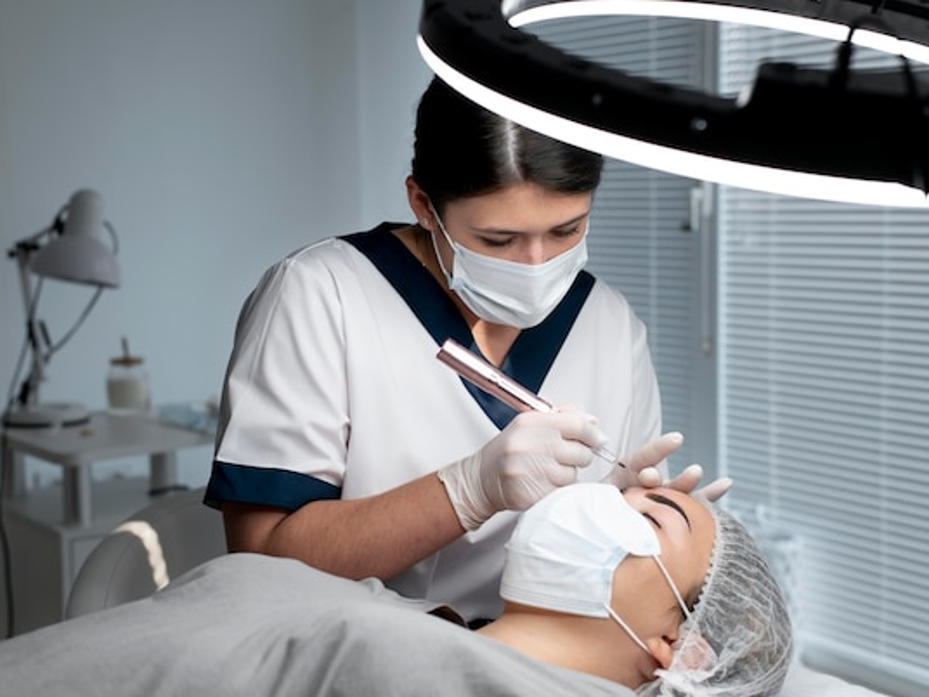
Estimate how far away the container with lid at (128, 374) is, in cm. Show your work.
Edges: (124, 336), (129, 411)
Actual size ~ 18.5 cm
Size in the image = sqrt((129 - 124)**2 + (411 - 336)**2) = 75 px
Focal length ~ 1230 px
Distance = focal length * actual size / size in the image = 1230 * 18.5 / 75 = 303.4 cm
